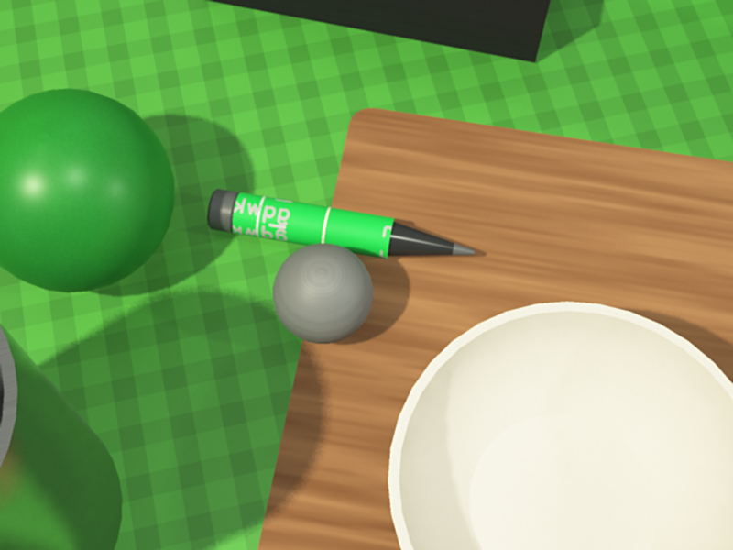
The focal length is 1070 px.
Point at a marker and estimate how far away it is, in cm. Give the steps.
Location: (322, 226)
Opposite edges: (208, 208), (473, 252)
Size in the image = √((473 - 208)² + (252 - 208)²) = 269 px
True size ≈ 9.4 cm
Depth = focal length × true size / size in the image = 1070 × 9.4 / 269 = 37.4 cm
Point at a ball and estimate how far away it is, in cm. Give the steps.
Location: (322, 293)
Opposite edges: (322, 243), (322, 343)
Size in the image = 343 - 243 = 100 px
True size ≈ 3.2 cm
Depth = focal length × true size / size in the image = 1070 × 3.2 / 100 = 34.2 cm
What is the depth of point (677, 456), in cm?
33.8
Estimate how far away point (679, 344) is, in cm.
32.6
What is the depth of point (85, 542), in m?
0.307
